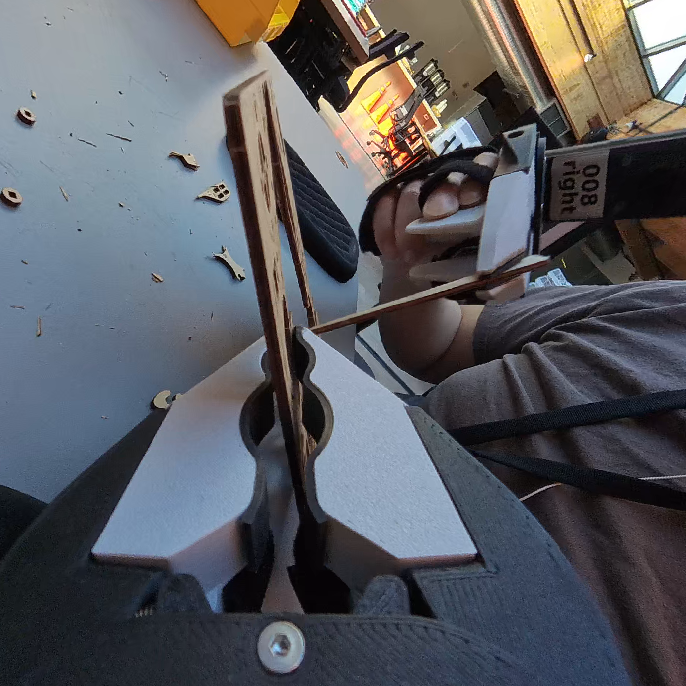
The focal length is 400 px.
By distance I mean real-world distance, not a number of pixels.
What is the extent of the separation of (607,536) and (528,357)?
15.8cm

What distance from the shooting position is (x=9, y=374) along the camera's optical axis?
0.401 feet

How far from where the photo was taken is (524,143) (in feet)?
0.731

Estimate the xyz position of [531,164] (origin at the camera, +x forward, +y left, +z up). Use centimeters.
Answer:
(21.0, -8.6, 8.3)

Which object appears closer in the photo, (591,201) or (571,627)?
(571,627)

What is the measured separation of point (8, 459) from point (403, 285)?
0.962 ft

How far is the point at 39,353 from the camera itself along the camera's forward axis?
0.134 m

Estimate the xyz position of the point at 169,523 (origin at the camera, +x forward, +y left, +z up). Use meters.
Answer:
(0.064, 0.030, -0.032)

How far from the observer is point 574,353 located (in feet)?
1.141

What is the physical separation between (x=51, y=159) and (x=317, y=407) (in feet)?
0.633

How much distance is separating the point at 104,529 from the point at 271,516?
0.139m

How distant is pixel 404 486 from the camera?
7.6cm

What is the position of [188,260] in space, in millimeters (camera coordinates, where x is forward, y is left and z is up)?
(235, 95, 48)

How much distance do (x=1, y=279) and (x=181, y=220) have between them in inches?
5.02

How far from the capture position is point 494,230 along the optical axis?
183 millimetres

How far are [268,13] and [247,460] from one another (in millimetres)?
597

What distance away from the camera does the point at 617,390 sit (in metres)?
0.313

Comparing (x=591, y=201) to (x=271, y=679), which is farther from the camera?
(x=591, y=201)

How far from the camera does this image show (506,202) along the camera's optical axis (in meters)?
0.192

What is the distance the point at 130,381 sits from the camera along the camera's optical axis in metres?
0.160
